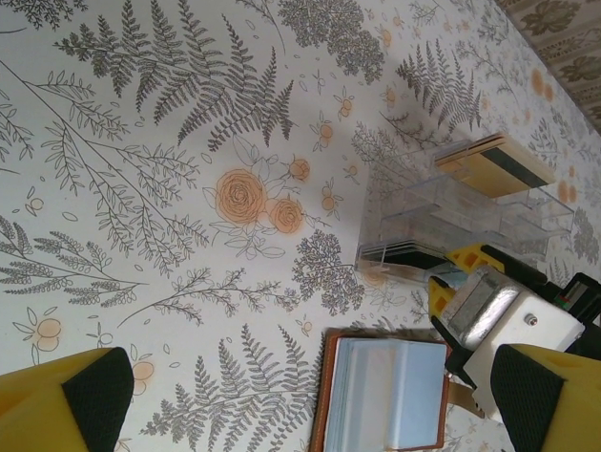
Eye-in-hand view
Taking the surface at (175, 72) as the reference, how far behind it is the surface at (280, 241) in depth? Round it. Write numbers in words.
four centimetres

How far back is the surface at (256, 400) relative to the surface at (3, 312), as seen by the camera? Round it. Write numbers in words.
eight centimetres

How much further from the camera does the surface at (168, 195) appear to be than the surface at (10, 401)? Round it. Write numbers in words.
seventeen centimetres

Checking: how far is the surface at (133, 182) from my camera right now? Round it. Write numbers in words.
twenty-three centimetres

How far is it from the surface at (10, 401) over to the surface at (133, 182)? Round it. Write numbers in words.
seventeen centimetres

Taking depth into account, what's the distance between the surface at (280, 241) and the surface at (256, 400)? Round it. Write numbers in words.
twelve centimetres

